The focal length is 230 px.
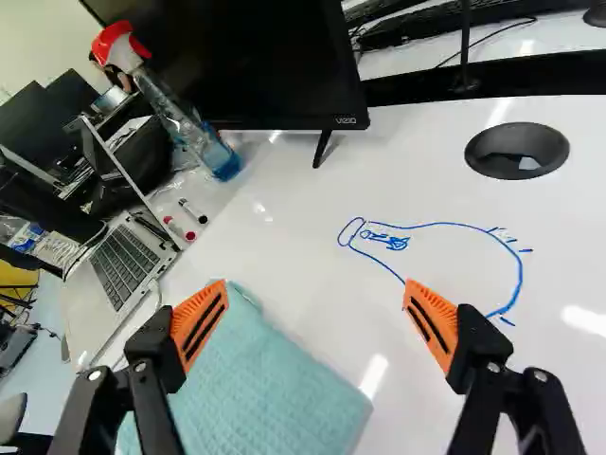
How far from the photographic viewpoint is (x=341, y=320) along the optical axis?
0.715 feet

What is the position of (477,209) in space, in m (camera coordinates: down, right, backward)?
(-0.025, 0.162, -0.221)

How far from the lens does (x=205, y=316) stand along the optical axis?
0.491 feet

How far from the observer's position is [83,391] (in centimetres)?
9.2

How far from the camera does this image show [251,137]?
547mm

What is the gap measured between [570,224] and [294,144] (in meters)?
0.40

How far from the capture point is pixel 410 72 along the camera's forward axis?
0.39m

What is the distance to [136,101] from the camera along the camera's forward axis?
2.71 meters

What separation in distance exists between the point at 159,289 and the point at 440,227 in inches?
15.89

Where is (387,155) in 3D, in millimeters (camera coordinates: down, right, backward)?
(-111, 105, -316)

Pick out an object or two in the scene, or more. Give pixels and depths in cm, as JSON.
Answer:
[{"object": "green towel", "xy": [257, 388], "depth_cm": 19.4}, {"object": "open laptop", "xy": [117, 264], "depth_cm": 44.3}, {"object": "spray bottle", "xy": [189, 128], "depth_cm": 40.3}, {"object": "blue drawing", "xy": [516, 274], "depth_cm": 17.9}, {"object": "black screen", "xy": [257, 57], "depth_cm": 29.7}]

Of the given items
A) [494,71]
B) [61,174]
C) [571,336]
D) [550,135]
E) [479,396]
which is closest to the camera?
[479,396]

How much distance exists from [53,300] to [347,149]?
3504 millimetres

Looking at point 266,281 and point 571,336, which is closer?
point 571,336

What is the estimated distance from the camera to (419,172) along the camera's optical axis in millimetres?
276

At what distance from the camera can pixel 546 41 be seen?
293 mm

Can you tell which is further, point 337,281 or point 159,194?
point 159,194

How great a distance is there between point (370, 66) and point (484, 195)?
384 mm
